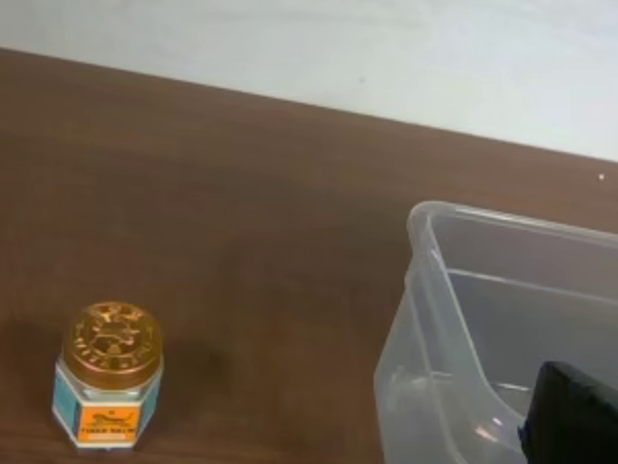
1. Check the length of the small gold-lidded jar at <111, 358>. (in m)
close to 0.058 m
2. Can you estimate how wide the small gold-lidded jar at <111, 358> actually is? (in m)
About 0.040 m.
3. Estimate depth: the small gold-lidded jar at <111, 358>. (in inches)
The depth is 10.0 in.
